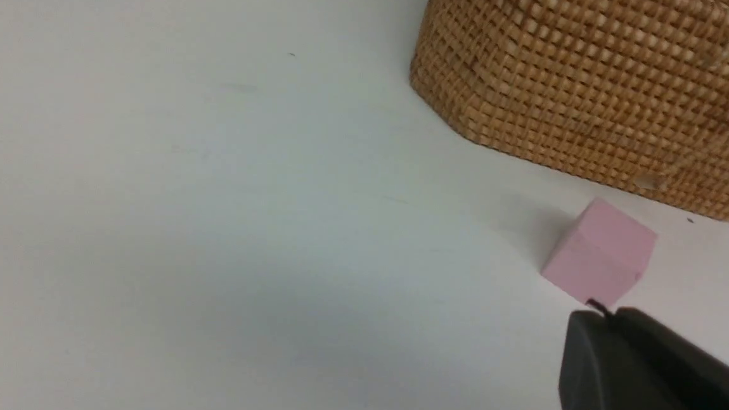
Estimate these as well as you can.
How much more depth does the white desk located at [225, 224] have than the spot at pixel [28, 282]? ~4.1 cm
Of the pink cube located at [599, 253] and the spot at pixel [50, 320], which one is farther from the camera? the pink cube located at [599, 253]
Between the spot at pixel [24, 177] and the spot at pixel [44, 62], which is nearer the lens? the spot at pixel [24, 177]
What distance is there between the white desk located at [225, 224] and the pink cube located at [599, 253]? ~16.2 cm
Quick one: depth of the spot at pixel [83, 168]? ~24.1 cm
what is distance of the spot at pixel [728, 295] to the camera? ~31.1 cm
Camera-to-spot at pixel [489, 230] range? ~28.8 cm
